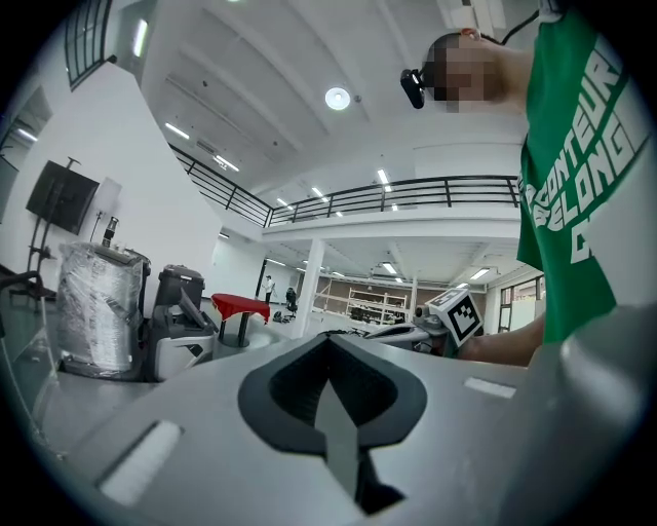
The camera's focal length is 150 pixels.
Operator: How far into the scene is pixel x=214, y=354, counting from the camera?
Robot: About 166.9 centimeters from the camera.
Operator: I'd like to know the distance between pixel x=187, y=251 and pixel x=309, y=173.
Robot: My estimate is 548.3 centimeters.
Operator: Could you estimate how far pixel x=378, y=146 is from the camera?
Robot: It's 430.5 centimeters away.
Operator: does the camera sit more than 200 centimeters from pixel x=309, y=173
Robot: Yep
